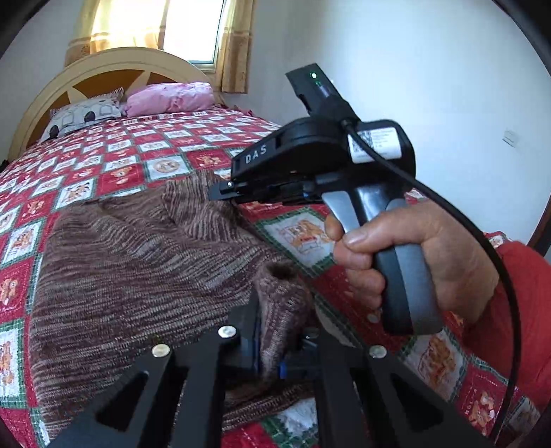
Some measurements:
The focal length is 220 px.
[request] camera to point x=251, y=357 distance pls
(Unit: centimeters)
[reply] 6.8 centimeters
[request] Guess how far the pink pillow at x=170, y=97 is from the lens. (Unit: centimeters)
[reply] 100.6 centimeters
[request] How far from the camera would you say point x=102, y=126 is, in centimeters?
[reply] 74.0 centimeters
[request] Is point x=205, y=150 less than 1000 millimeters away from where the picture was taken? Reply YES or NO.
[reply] YES
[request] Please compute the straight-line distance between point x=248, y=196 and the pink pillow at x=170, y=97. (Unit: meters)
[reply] 1.237 meters
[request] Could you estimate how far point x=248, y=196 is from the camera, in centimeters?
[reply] 20.0 centimeters
